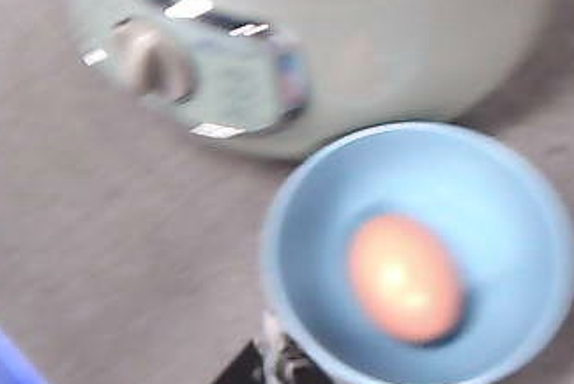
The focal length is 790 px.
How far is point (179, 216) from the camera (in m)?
0.397
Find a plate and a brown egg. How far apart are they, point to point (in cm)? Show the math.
Plate: at (498, 223), depth ≈ 35.7 cm
Brown egg: at (407, 280), depth ≈ 33.5 cm
Gap in the image plane ≈ 5.1 cm
Depth gap = 35.7 − 33.5 = 2.2 cm
Distance = √(gap in the image plane² + depth gap²) = √(5.1² + 2.2²) = 5.6 cm
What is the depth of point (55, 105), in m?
0.436
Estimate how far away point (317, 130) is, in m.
0.357
